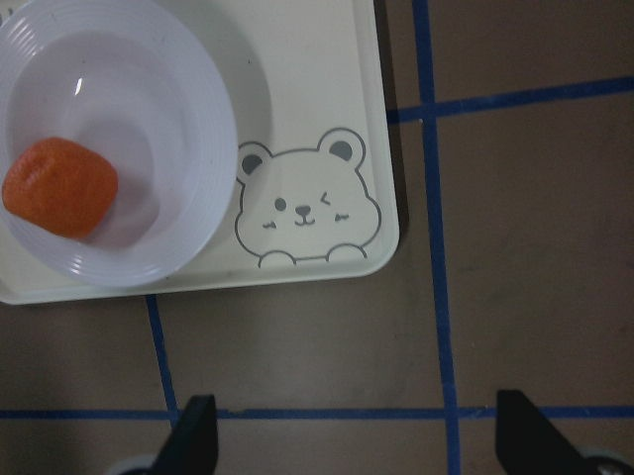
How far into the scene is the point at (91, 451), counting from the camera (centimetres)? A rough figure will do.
about 44 cm
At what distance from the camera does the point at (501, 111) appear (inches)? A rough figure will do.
about 12 in
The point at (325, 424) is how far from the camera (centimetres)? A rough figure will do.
about 39 cm
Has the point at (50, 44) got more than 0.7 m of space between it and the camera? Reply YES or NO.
NO
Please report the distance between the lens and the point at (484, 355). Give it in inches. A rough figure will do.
about 14 in
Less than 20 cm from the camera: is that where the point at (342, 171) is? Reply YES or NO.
NO
